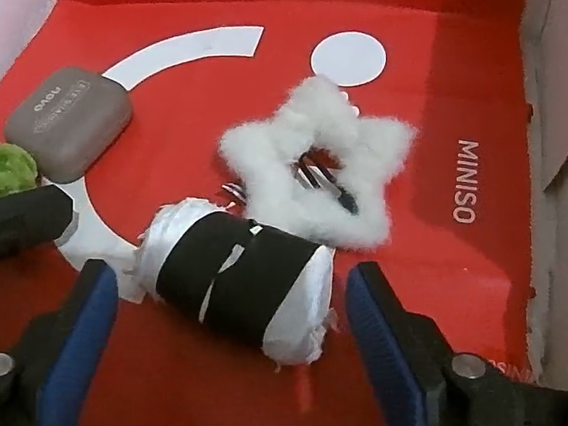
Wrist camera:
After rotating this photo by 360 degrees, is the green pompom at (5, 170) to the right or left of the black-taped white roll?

Left.

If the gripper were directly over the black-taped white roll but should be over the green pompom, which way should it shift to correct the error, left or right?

Left.

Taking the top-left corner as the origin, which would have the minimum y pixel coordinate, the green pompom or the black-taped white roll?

The green pompom.

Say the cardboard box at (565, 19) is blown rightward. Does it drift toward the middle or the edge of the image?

The edge.

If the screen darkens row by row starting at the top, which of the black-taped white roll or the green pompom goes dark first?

The green pompom.

